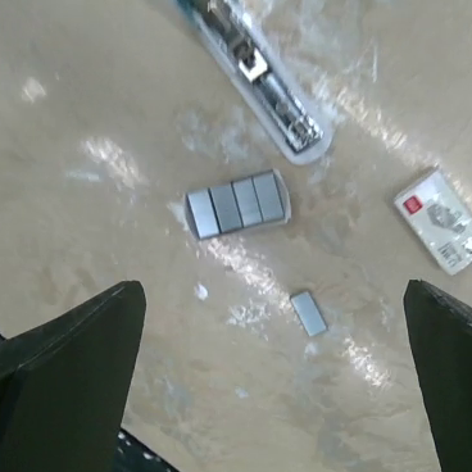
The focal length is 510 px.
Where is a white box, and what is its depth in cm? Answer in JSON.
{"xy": [429, 204], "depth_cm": 28.0}
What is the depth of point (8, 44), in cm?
29.5
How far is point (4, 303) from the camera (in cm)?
32.1
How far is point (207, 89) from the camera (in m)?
0.294
